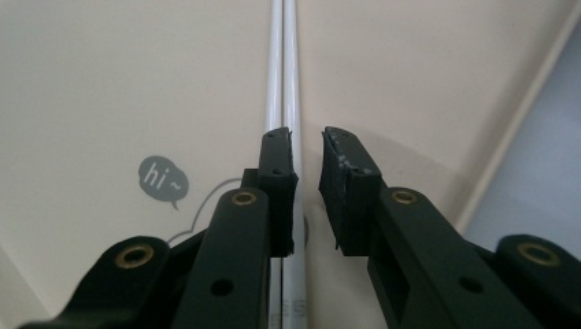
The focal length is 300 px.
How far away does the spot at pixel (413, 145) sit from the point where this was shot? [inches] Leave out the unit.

4.1

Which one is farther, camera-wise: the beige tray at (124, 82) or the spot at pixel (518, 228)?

beige tray at (124, 82)

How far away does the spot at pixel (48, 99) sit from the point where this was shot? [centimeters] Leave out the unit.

18.3

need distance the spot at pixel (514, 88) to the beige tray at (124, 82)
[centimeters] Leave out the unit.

18.3

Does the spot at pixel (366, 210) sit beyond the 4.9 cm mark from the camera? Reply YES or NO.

YES

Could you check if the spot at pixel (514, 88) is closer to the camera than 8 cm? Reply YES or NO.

NO

